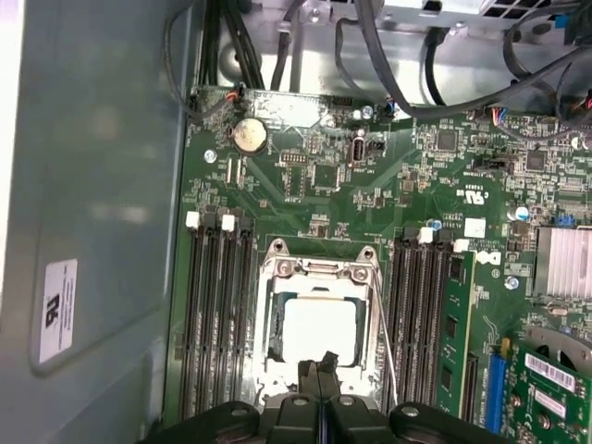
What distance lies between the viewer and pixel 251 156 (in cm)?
22.8

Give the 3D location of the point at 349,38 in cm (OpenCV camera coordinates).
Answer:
(3.6, -12.6, 24.2)

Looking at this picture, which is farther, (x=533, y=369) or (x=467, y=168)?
(x=467, y=168)

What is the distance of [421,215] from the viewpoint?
0.231 m

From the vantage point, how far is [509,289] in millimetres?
232

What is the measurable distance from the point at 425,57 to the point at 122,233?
213 mm

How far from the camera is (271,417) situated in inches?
3.97

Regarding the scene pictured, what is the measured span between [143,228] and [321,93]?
14.2 centimetres

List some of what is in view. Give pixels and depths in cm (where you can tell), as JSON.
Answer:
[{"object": "cpu", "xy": [319, 324], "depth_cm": 22.1}, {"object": "thin lever wire", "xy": [388, 343]}]

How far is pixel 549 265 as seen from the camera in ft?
0.722

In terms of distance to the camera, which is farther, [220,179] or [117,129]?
[220,179]

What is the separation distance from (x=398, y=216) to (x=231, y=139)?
0.114 meters

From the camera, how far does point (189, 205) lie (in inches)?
8.96

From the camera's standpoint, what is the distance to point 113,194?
0.147m

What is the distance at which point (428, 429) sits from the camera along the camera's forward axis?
0.313ft

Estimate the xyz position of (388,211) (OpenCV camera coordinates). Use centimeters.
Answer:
(5.8, -1.0, 23.0)

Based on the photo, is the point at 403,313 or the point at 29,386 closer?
the point at 29,386

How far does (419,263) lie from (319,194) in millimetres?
75
